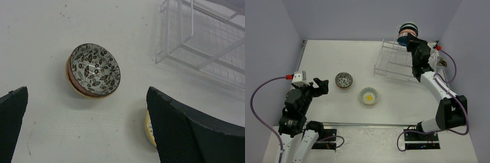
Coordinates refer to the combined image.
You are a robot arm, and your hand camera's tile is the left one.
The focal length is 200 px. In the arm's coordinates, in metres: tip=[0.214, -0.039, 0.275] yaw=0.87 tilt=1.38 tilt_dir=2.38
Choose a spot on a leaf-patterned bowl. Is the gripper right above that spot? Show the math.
Leaf-patterned bowl: pixel (94, 69)
Spot straight below the gripper: (46, 149)
Error right in the picture ≈ 0.086 m
Error up in the picture ≈ 0.173 m
Picture right, in the arm's axes = (cos(yaw), sin(yaw)) = (cos(0.87), sin(0.87)) = (0.645, 0.764)
Picture up, in the arm's axes = (-sin(yaw), cos(yaw)) = (-0.764, 0.645)
Move = error right × picture right + error up × picture up = 0.086 × (0.645, 0.764) + 0.173 × (-0.764, 0.645) = (-0.077, 0.177) m
New position = tip + move = (0.214, -0.039) + (-0.077, 0.177) = (0.137, 0.138) m
Length of the move = √((-0.077)² + 0.177²) = 0.193 m
Lined up (within 0.02 m)? 0.193 ≥ 0.02, so no
